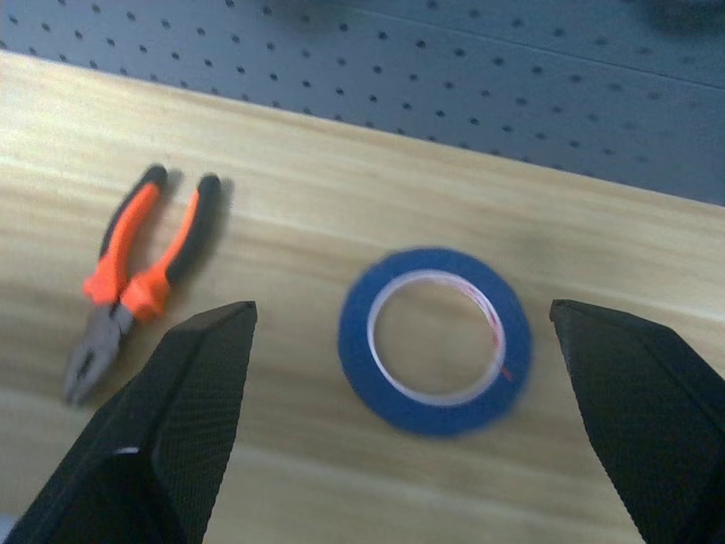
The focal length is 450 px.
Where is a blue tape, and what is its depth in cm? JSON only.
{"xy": [406, 408], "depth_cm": 22.8}
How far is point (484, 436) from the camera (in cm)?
22.8
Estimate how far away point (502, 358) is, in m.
0.241
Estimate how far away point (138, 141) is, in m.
0.309
